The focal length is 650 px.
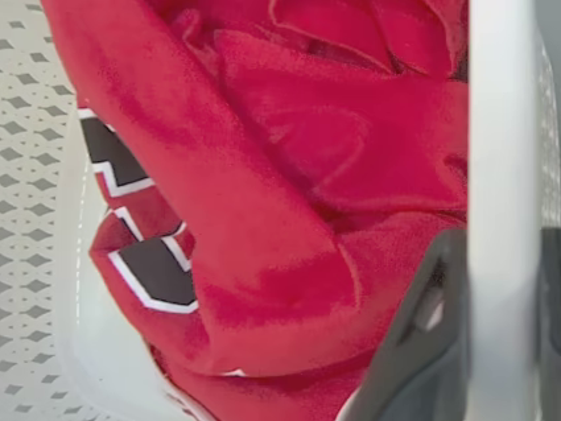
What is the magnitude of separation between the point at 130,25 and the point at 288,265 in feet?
0.230

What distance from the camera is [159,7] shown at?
0.180 meters

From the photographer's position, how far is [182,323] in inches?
8.10

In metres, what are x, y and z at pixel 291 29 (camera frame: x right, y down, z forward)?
(0.003, -0.046, 0.172)

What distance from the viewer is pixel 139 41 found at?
173 millimetres

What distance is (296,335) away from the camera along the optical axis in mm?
172

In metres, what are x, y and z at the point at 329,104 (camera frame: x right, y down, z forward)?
(0.013, -0.027, 0.170)

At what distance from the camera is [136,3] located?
0.173m

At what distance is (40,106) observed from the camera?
11.77 inches

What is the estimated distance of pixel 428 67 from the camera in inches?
6.62

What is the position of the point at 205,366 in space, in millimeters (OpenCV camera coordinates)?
(-19, 43, 193)

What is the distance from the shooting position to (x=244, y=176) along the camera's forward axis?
16.5 centimetres

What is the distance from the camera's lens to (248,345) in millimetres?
179
